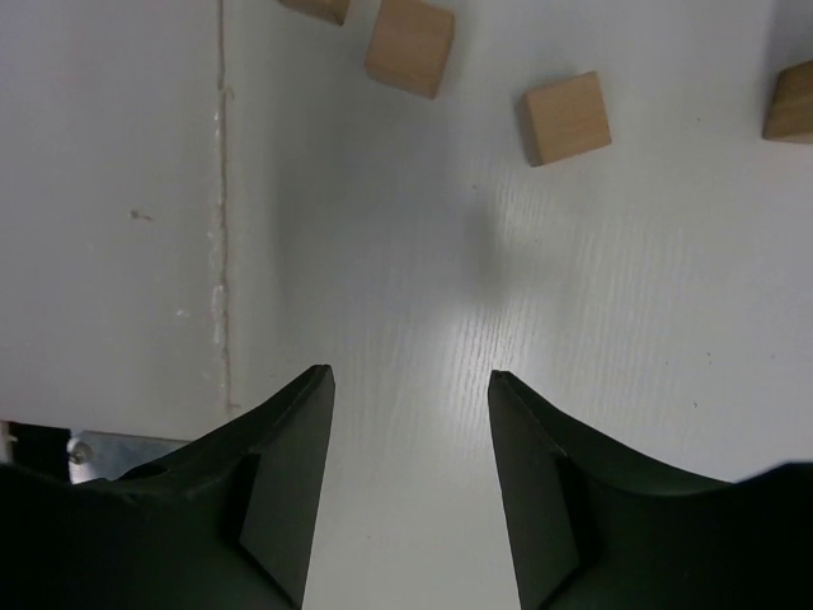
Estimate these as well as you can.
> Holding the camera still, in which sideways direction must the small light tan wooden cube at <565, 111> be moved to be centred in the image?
left
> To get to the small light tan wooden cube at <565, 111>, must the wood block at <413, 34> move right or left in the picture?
right
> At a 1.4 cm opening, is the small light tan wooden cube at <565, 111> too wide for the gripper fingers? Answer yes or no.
Yes
